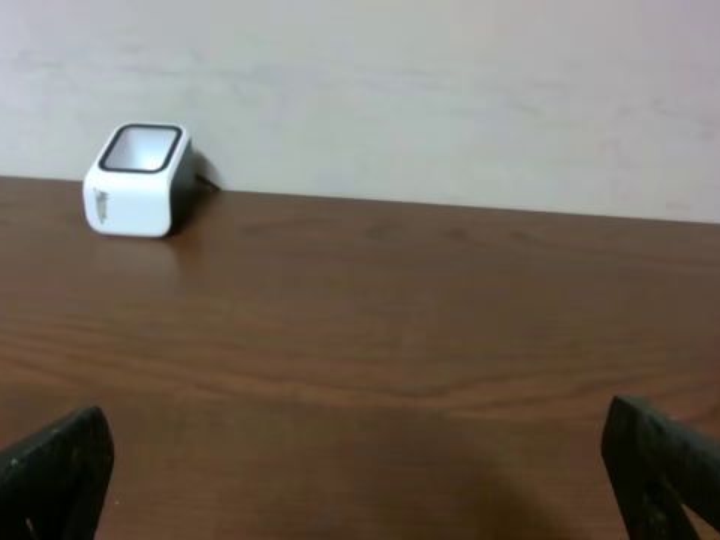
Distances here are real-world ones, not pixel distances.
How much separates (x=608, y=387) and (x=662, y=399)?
1.43 inches

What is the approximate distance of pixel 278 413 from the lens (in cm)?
31.9

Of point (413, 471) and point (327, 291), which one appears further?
point (327, 291)

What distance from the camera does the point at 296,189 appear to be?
624mm

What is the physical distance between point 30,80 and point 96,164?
19.1 centimetres

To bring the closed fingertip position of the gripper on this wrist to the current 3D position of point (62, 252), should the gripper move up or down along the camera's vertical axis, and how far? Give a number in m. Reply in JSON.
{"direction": "up", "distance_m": 0.052}

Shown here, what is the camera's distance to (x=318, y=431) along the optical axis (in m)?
0.309

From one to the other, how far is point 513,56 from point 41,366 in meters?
0.535

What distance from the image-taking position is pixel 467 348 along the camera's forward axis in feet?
1.269

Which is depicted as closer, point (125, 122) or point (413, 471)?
point (413, 471)

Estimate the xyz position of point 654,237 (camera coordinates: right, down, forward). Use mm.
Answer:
(349, -38, 580)

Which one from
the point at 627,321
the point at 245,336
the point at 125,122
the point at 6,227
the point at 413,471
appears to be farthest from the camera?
the point at 125,122

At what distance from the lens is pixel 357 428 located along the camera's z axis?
312 mm

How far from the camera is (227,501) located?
264mm

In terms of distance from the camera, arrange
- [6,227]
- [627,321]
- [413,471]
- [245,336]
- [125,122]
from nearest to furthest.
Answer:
[413,471] < [245,336] < [627,321] < [6,227] < [125,122]

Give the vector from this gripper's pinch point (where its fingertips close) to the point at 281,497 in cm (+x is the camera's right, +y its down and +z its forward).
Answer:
(-4.1, 9.1, 17.3)

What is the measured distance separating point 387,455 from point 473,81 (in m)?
0.426

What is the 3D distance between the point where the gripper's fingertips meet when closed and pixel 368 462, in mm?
212

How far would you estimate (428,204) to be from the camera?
62.8cm

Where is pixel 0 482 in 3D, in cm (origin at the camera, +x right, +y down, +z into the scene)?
(-5.3, 3.1, 7.0)

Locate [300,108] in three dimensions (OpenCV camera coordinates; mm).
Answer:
(-70, -189, 568)

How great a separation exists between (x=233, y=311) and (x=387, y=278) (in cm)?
14.9

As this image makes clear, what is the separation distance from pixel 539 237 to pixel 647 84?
20.6cm

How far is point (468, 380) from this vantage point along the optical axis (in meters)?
0.357

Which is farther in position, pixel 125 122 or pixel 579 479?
pixel 125 122

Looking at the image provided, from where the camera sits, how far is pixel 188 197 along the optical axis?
0.566 metres

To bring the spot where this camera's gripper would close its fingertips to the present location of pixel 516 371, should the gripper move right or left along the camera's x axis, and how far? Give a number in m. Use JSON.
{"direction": "right", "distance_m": 0.120}
